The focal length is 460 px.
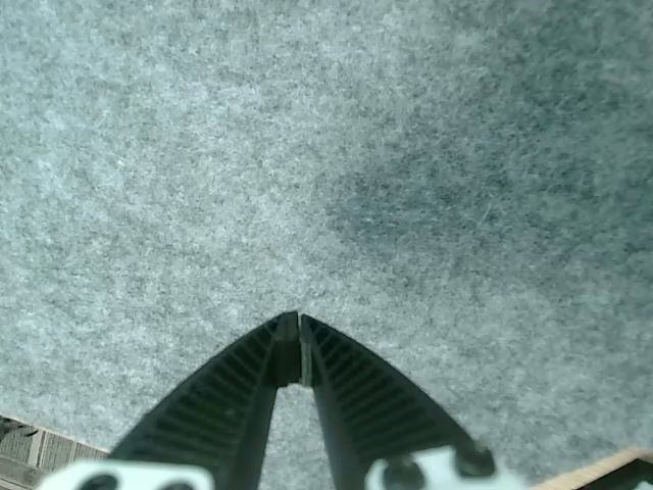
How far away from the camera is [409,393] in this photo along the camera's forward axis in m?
0.10

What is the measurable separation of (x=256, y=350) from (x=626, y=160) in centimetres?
12.3

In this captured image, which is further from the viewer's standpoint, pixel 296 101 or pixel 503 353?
pixel 503 353

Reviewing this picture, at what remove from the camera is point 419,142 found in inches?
5.67

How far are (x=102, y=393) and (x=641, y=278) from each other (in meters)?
0.20

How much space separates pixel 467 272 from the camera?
0.16 m

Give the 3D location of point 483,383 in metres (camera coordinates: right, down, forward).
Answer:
(0.058, 0.050, 0.169)

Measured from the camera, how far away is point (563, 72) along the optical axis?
0.440 feet

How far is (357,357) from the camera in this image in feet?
0.36

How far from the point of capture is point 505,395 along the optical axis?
16.9 centimetres

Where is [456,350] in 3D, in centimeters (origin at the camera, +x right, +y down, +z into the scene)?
(4.7, 3.7, 16.6)

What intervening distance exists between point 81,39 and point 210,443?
129mm

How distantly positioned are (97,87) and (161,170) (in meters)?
0.03

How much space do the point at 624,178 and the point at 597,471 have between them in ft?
0.38

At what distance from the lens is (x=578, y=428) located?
0.17m

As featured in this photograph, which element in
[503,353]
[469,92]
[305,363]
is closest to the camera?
[305,363]

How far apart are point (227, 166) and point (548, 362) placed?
0.429 feet

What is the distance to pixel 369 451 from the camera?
0.08 m

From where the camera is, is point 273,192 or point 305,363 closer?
point 305,363

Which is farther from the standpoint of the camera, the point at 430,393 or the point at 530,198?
the point at 430,393

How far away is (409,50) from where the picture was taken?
136mm

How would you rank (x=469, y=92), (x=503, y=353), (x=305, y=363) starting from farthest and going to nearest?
(x=503, y=353), (x=469, y=92), (x=305, y=363)

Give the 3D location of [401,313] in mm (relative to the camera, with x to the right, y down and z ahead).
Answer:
(27, 24, 163)
